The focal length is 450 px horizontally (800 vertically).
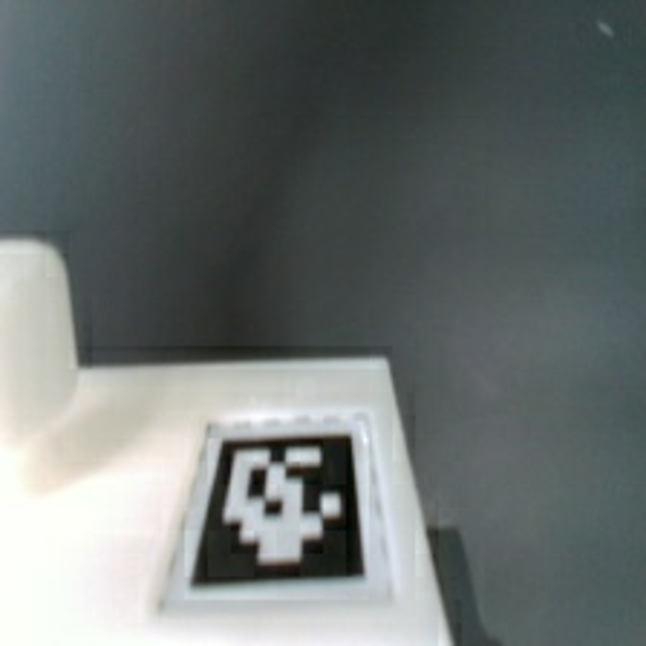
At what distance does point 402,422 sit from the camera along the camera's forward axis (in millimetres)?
147

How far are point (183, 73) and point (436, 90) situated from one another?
0.071 meters

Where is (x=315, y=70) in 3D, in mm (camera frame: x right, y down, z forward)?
(-3, -39, 127)

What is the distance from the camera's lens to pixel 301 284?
137mm

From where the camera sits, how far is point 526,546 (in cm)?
15.7

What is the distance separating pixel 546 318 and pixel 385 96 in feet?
0.213

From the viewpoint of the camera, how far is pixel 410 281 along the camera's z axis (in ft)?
0.456

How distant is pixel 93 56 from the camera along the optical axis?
123 mm

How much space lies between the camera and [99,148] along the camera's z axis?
0.127m

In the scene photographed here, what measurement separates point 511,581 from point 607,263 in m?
0.067

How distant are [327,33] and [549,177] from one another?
0.230 feet

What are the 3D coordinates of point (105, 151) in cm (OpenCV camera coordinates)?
(-6.2, -2.6, 12.8)

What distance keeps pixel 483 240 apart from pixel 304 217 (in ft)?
0.178

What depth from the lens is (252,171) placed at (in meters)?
0.131

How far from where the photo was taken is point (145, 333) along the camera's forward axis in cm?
13.7

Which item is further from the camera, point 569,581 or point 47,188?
point 569,581

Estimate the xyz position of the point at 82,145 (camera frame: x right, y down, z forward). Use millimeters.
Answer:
(-68, -27, 127)

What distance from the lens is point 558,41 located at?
130 mm

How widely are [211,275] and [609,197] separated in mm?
120

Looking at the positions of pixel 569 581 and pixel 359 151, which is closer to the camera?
pixel 359 151

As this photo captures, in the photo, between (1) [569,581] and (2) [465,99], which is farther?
(1) [569,581]
